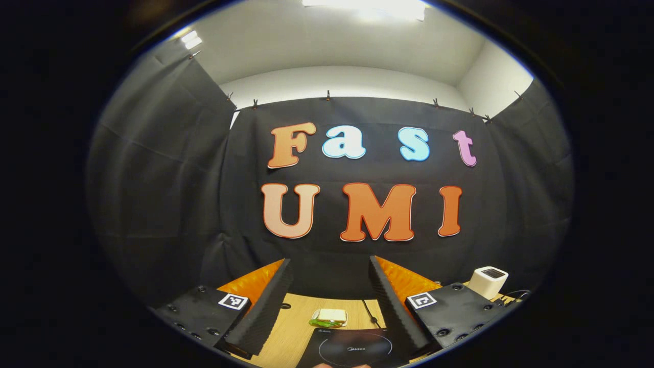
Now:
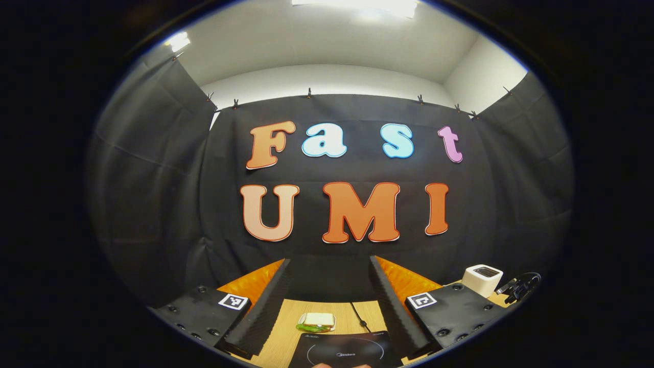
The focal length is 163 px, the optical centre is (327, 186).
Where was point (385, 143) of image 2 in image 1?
[402, 146]
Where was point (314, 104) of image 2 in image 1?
[333, 106]
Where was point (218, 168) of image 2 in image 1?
[239, 166]
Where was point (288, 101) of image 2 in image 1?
[308, 103]
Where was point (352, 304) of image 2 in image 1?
[364, 301]
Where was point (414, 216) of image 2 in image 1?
[428, 218]
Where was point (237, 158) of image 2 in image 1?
[258, 157]
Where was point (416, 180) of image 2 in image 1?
[431, 183]
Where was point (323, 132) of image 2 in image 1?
[342, 134]
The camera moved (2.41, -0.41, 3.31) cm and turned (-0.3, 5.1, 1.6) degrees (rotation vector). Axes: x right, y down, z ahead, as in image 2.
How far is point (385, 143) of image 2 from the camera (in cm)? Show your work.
Match in image 1: (402, 146)
Lens distortion: too large to triangulate
Depth ≈ 81.2 cm
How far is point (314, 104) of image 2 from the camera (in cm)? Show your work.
Match in image 1: (333, 106)
Lens distortion: too large to triangulate
Depth ≈ 94.9 cm
